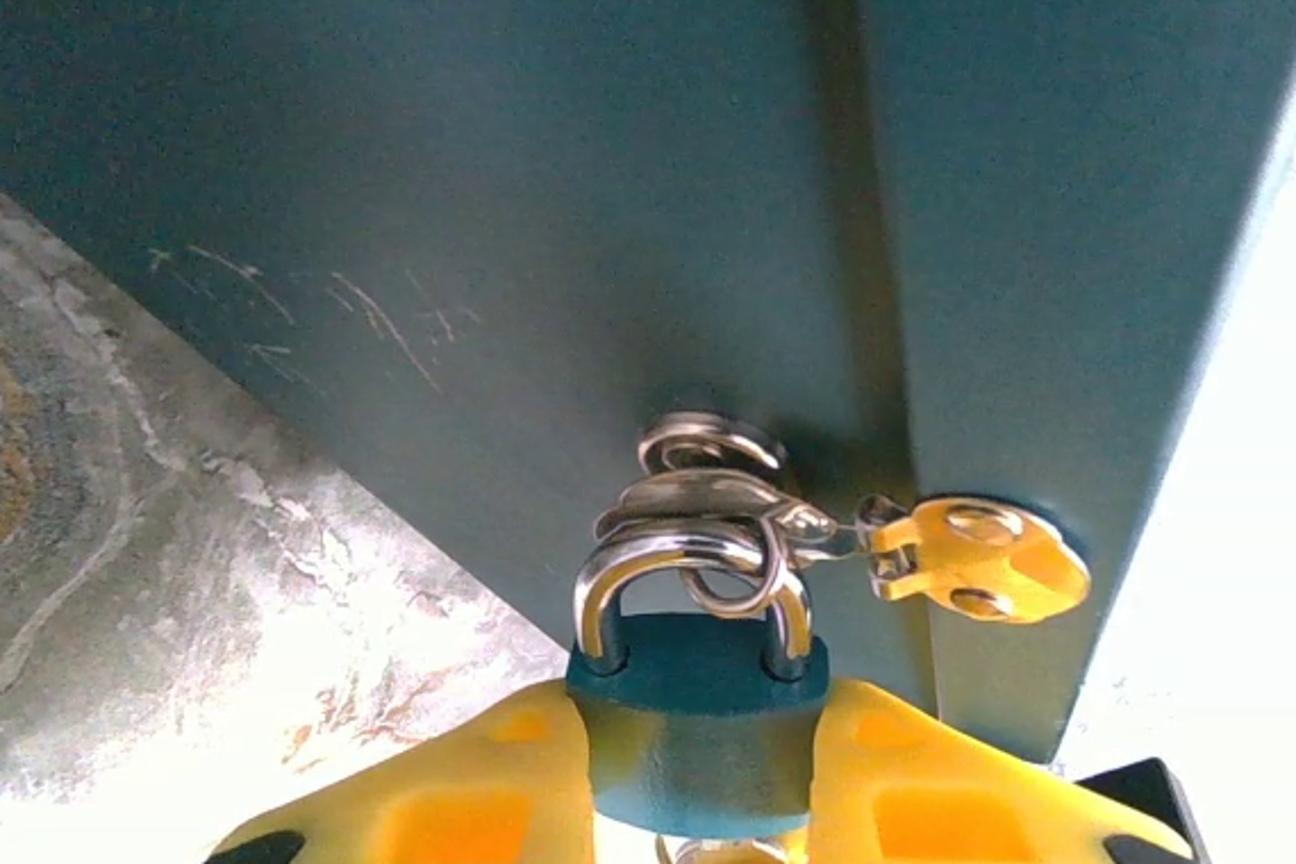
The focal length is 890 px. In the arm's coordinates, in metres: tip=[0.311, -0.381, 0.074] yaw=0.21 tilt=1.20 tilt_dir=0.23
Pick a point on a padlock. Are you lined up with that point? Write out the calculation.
Padlock: pixel (699, 703)
Going straight down, the gripper lands at: (688, 738)
Gap right in the picture ≈ -0.001 m
Gap up in the picture ≈ 0.007 m
Picture right, in the arm's axes = (cos(yaw), sin(yaw)) = (cos(0.21), sin(0.21)) = (0.978, 0.208)
Picture up, in the arm's axes = (-sin(yaw), cos(yaw)) = (-0.208, 0.978)
Move = gap right · picture right + gap up · picture up = -0.001 · (0.978, 0.208) + 0.007 · (-0.208, 0.978) = (-0.002, 0.007) m
New position = tip + move = (0.311, -0.381) + (-0.002, 0.007) = (0.309, -0.374) m
Length of the move = √((-0.002)² + 0.007²) = 0.007 m
Lined up (within 0.02 m)? 0.007 < 0.02, so yes
